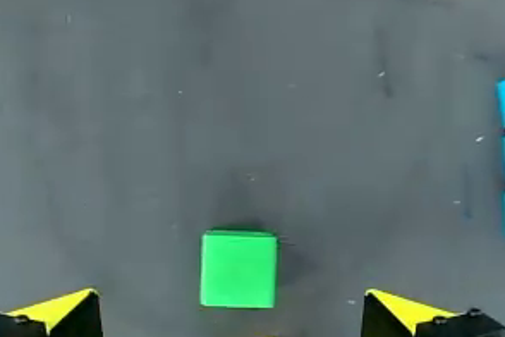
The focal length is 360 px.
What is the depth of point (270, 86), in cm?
18.3
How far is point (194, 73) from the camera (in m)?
0.182
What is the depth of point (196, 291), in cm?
17.0
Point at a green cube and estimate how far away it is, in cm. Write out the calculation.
Location: (239, 258)
Endpoints: (201, 268), (275, 268)
Apparent size = 275 − 201 = 74 px
Real size ≈ 3.0 cm
Distance = focal length × real size ÷ apparent size = 360 × 3.0 ÷ 74 = 14.6 cm
